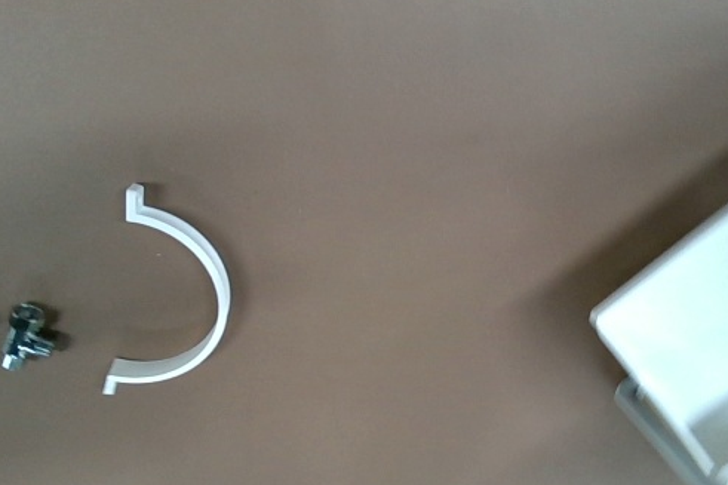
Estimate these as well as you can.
> distance camera the screw
It's 0.485 meters away.
> Length of the screw (longest side)?
It comes to about 0.050 meters.
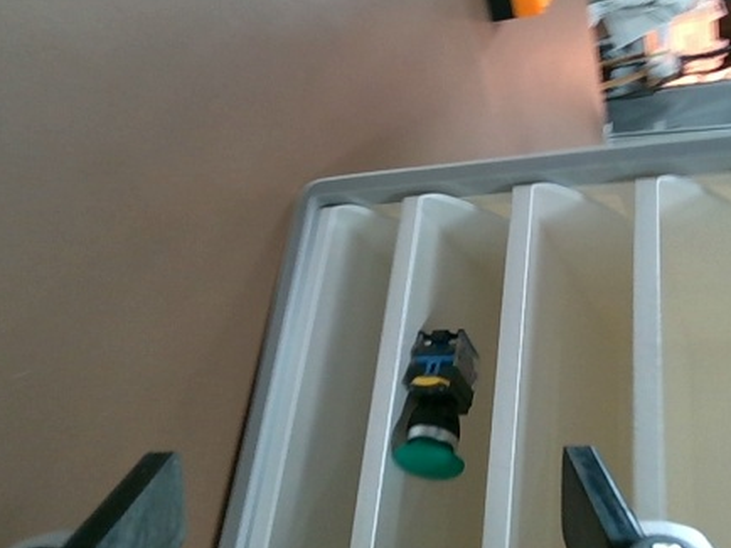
> distance camera the button
It's 0.351 meters away.
> Length of the button (longest side)?
It comes to about 0.082 meters.
